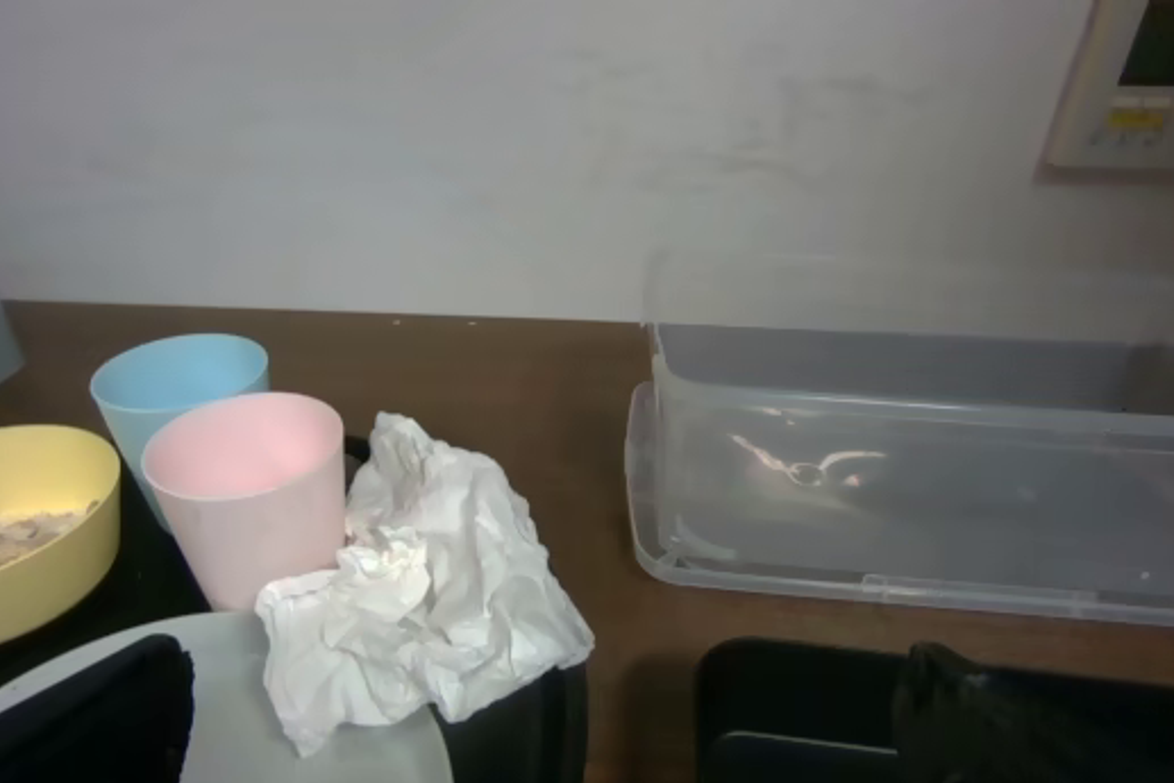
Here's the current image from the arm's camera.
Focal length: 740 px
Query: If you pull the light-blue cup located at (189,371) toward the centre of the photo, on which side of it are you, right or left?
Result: right
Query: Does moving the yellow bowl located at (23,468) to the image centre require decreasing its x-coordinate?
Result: no
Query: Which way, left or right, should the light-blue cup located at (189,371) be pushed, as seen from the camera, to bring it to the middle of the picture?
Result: right
